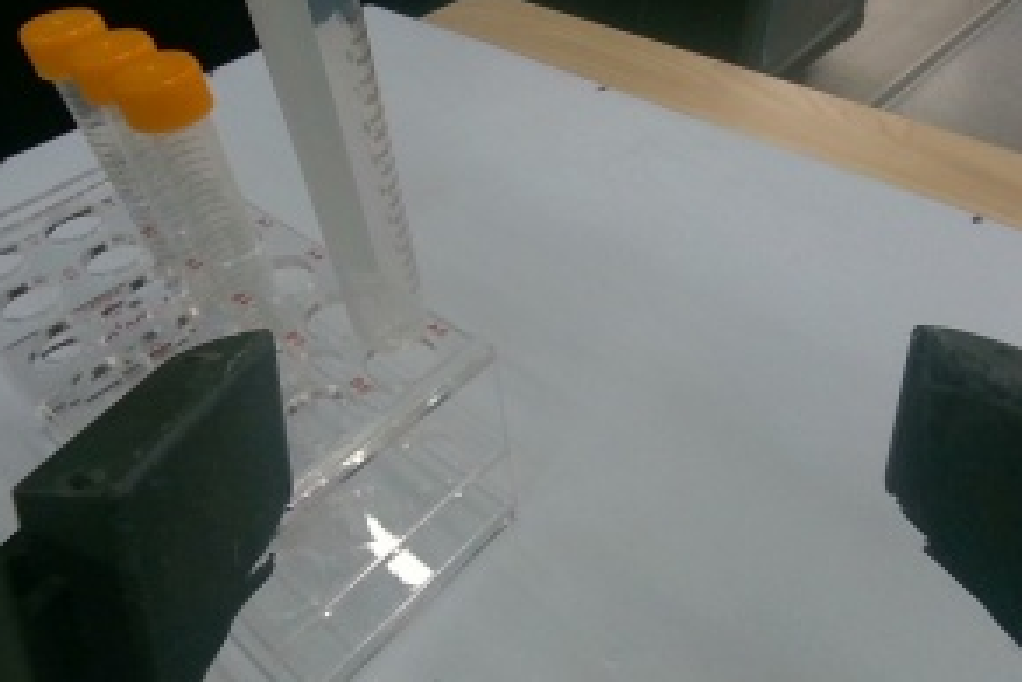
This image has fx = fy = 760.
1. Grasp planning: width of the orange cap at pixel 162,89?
2.2 centimeters
